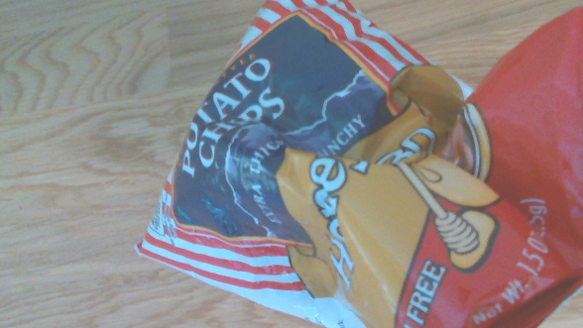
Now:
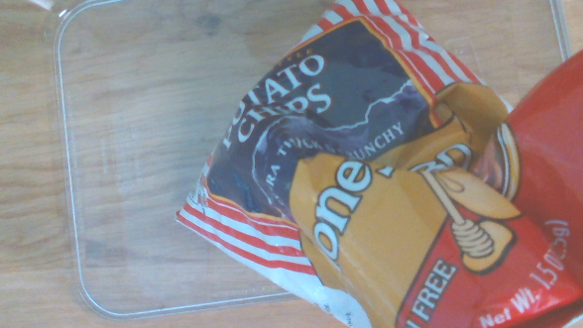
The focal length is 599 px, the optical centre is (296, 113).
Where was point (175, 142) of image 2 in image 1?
out of view
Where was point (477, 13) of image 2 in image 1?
out of view
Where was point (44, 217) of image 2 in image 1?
out of view
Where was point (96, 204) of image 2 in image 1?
out of view
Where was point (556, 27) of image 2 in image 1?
out of view
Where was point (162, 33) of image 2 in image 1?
out of view
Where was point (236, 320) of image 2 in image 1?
out of view
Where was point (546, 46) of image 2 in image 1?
out of view
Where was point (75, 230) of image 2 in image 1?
out of view
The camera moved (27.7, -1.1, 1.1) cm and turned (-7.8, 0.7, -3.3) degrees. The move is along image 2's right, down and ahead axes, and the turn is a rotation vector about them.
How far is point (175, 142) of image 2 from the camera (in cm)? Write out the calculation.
Match in image 1: out of view, so can't triangulate
Estimated depth ≈ 28.3 cm
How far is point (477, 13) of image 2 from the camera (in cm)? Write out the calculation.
Match in image 1: out of view, so can't triangulate
Estimated depth ≈ 26.9 cm
